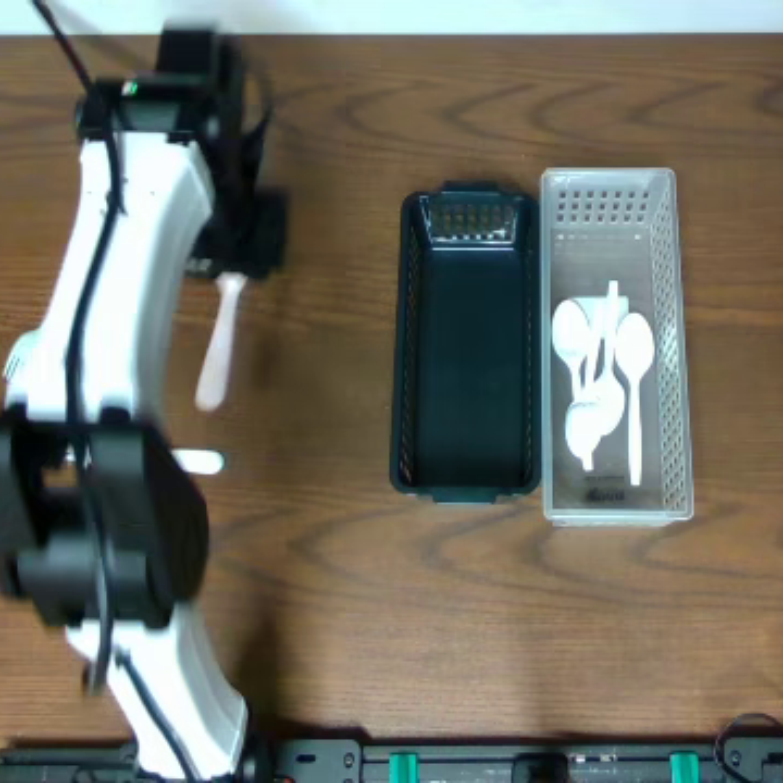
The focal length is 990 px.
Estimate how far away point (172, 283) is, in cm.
54.1
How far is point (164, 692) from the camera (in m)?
0.579
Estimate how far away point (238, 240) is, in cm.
72.0
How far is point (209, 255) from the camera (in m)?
0.729
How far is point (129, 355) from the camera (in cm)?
48.4
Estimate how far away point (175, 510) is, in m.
0.496
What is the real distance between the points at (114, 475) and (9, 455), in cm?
4.8
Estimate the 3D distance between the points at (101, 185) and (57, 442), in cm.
14.5
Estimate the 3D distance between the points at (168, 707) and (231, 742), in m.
0.096
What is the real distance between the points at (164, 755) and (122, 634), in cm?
14.5
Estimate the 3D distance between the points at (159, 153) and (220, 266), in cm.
19.8
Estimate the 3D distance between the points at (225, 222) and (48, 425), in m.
0.250
